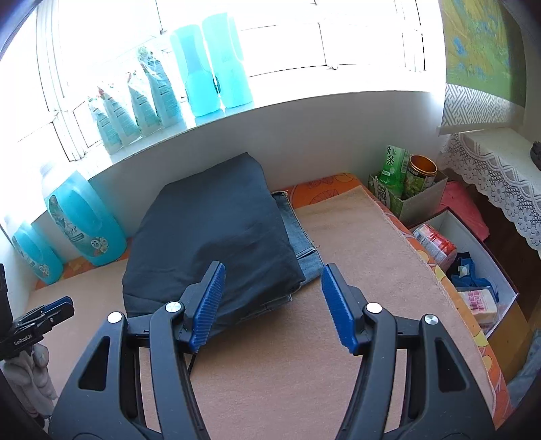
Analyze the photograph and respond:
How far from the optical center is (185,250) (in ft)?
0.812

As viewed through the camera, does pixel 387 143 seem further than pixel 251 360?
Yes

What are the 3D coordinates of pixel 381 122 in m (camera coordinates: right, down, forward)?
(0.254, -0.211, 0.400)

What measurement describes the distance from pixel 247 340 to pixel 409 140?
57.4 centimetres

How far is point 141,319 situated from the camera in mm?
68

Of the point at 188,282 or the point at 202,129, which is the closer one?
the point at 188,282

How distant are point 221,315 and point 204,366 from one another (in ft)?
0.276

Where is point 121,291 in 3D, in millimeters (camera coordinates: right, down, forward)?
(-285, 147, 303)

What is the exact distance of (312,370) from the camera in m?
0.181

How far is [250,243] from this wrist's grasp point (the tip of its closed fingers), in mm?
100

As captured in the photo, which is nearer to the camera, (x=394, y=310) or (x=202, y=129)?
(x=394, y=310)

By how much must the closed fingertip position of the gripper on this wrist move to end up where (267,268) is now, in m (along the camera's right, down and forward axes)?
(-0.005, 0.019, 0.078)

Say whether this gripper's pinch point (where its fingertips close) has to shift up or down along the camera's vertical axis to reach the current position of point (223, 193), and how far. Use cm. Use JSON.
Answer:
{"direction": "up", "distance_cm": 6.8}

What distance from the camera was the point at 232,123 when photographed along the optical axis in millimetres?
347

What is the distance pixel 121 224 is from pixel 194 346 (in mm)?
472

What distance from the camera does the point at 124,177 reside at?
34.5 cm

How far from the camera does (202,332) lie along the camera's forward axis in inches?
2.78

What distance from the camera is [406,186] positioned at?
411 millimetres

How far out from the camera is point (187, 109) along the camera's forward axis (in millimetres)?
440

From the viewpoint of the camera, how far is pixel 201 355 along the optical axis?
0.691 ft

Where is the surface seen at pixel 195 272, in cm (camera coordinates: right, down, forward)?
(-8.8, 6.7, 22.5)

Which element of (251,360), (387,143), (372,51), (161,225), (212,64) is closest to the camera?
(251,360)

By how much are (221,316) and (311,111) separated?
370 millimetres

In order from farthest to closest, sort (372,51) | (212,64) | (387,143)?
(372,51) > (387,143) > (212,64)

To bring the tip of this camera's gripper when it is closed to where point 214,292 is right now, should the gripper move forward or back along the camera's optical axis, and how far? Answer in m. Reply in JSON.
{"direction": "back", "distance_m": 0.036}

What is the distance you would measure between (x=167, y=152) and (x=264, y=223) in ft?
0.825

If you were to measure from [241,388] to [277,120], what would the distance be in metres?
0.418
